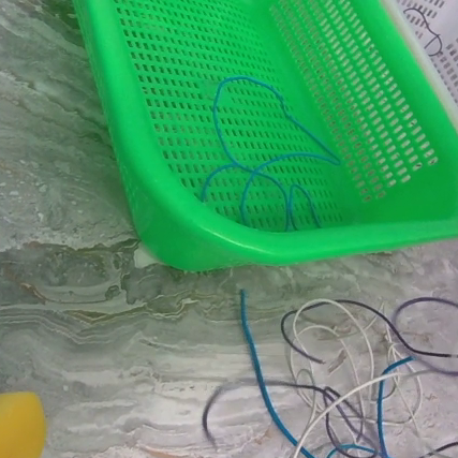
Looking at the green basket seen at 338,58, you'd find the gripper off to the left in this shot.
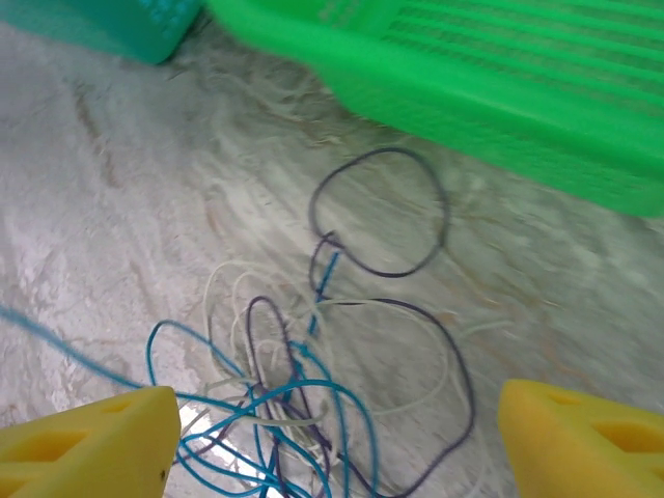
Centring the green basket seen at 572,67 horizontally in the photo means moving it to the left.
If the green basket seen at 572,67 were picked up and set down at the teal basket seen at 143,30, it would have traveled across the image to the left.
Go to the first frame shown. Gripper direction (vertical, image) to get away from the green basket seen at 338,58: down.
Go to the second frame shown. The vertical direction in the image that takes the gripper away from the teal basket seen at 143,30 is down.
